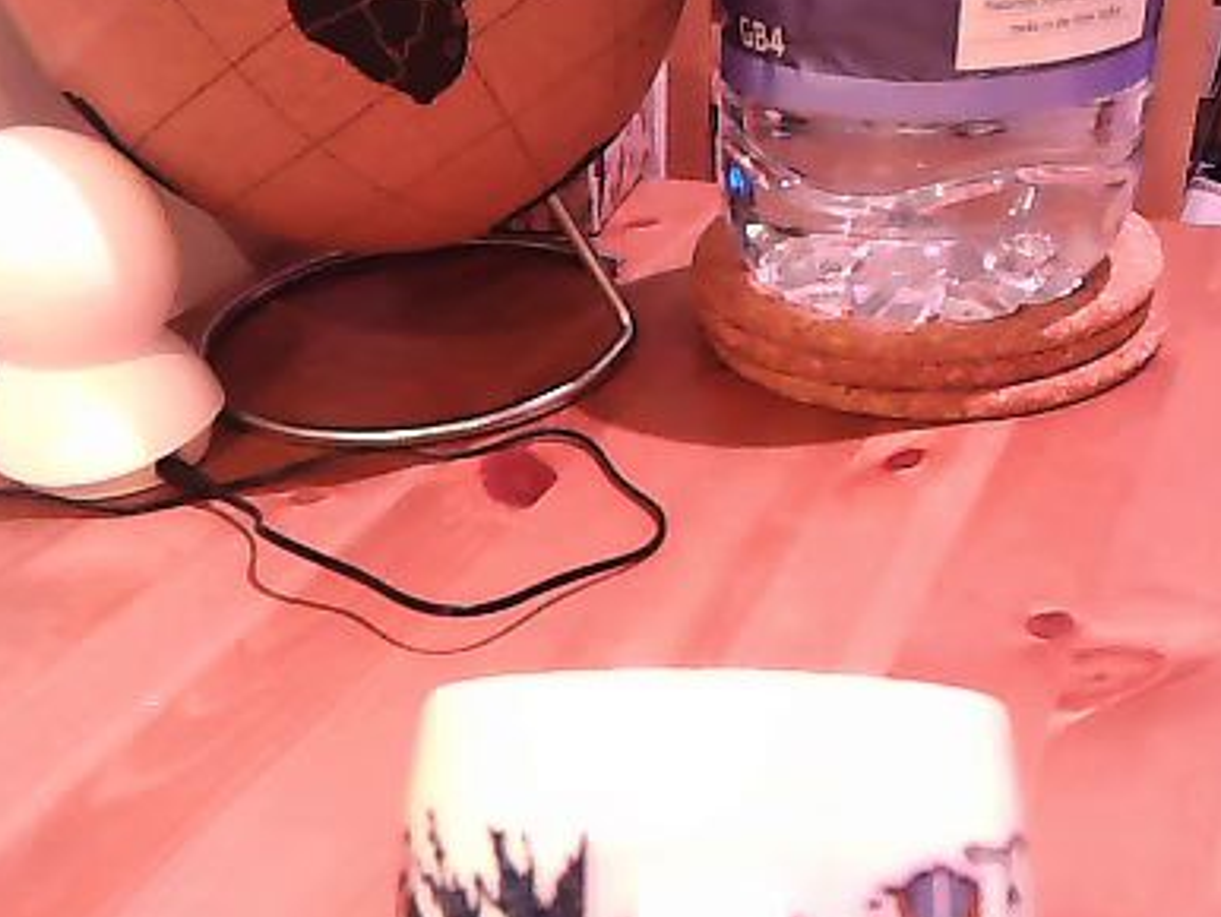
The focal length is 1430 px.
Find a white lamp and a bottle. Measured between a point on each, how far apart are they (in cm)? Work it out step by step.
White lamp: pixel (52, 260), depth: about 46.4 cm
Bottle: pixel (937, 39), depth: about 45.2 cm
Offset across the image: about 29.1 cm
Depth offset = 46.4 - 45.2 = 1.2 cm
Distance = sqrt(offset across the image^2 + depth offset^2) = sqrt(29.1^2 + 1.2^2) = 29.1 cm
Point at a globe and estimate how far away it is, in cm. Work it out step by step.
Pixel: (368, 67)
Opposite edges: (42, 66), (656, 66)
Size in pixels = 656 - 42 = 614 px
Physical size: about 20.3 cm
Distance = focal length * physical size / size in pixels = 1430 * 20.3 / 614 = 47.3 cm
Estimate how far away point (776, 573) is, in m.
0.46
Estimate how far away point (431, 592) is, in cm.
45.9
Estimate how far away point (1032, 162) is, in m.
0.49
